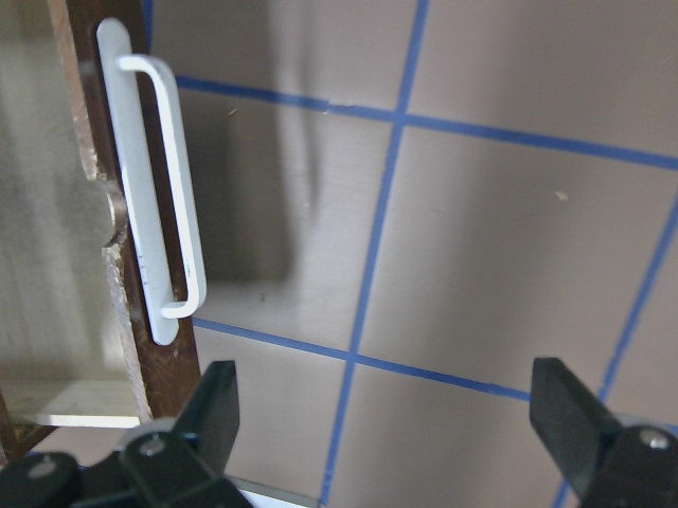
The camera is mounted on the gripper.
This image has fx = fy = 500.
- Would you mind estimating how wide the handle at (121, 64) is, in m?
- 0.037 metres.
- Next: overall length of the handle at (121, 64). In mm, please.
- 154 millimetres.
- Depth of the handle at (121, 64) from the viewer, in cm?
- 26.9 centimetres.
